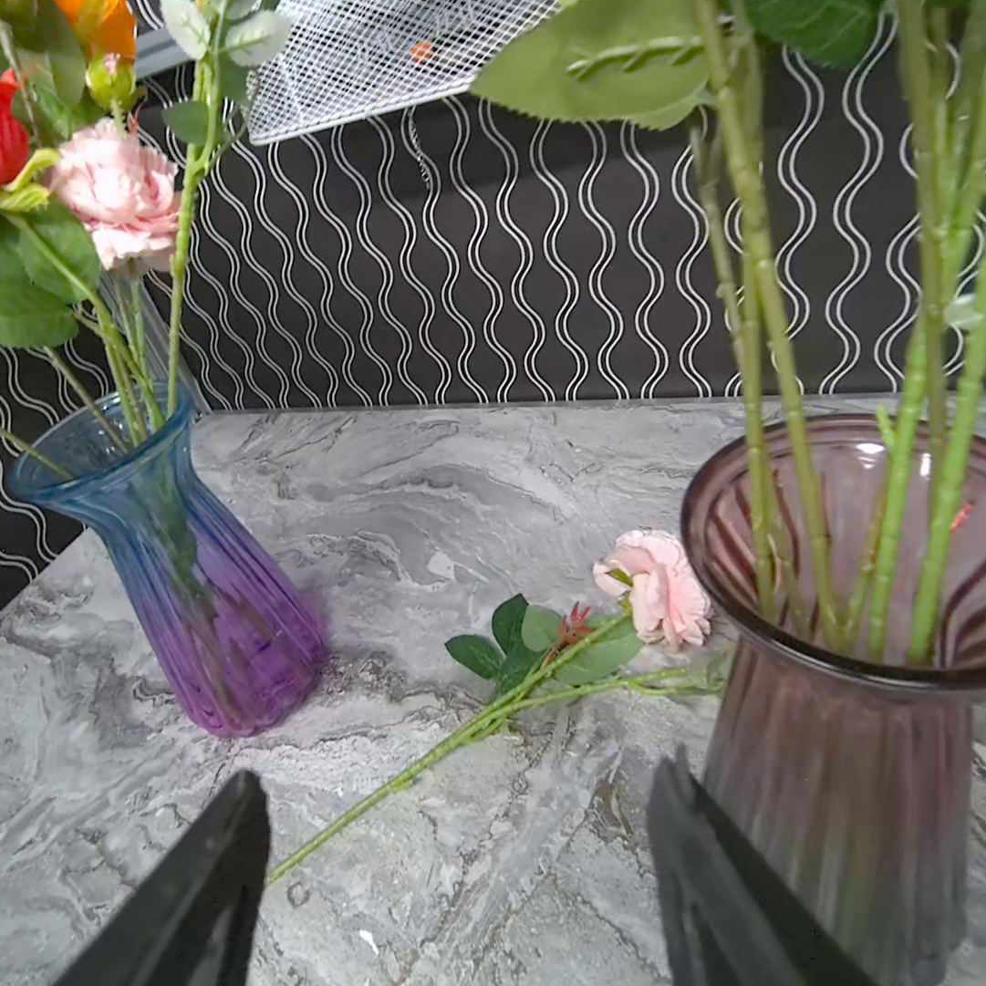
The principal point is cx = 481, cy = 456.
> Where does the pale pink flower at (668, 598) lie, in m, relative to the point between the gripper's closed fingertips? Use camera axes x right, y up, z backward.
(0.133, -0.036, -0.287)
